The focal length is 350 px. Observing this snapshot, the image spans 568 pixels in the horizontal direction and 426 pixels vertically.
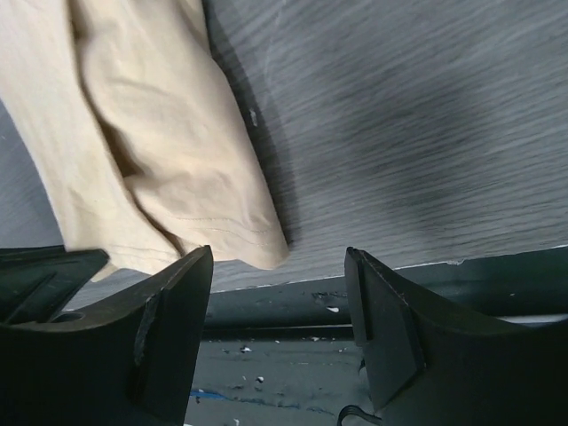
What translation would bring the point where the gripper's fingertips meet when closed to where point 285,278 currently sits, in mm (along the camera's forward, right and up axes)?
(59, 3, -21)

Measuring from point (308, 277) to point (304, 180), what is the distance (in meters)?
0.059

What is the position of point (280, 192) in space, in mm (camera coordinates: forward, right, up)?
(184, -3, 11)

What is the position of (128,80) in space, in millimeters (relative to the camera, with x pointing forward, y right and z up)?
(187, -85, 72)

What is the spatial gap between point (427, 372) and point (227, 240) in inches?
5.82

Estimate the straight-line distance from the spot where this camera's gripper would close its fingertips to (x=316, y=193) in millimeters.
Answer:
41

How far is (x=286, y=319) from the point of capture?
0.253 m

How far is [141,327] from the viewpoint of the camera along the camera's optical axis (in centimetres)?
7.6

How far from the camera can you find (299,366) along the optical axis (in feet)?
0.776

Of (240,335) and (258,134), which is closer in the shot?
(258,134)

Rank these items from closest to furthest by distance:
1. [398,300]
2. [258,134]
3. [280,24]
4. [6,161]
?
[398,300], [280,24], [258,134], [6,161]

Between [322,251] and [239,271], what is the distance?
64mm

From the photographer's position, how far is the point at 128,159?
0.693ft

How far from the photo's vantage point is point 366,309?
0.116 meters

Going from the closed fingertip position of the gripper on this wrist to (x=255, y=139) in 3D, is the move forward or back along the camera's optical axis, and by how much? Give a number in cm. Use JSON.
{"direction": "forward", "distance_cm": 2.7}

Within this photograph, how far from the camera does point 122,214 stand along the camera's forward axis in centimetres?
23.2

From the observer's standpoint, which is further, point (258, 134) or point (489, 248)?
point (258, 134)

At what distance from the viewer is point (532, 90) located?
0.118 meters

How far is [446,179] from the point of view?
14.3 cm

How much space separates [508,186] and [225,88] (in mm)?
128

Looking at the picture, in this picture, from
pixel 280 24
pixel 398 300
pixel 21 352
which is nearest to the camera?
pixel 21 352

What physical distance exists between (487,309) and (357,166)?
3.92 inches

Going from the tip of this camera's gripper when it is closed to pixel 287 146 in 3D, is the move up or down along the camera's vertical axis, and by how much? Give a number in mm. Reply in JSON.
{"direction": "up", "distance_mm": 50}

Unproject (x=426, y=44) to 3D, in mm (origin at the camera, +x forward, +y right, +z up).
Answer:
(126, 52, 61)

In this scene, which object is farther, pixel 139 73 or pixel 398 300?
pixel 139 73

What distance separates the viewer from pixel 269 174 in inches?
7.15

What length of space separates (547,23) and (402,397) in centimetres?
12.0
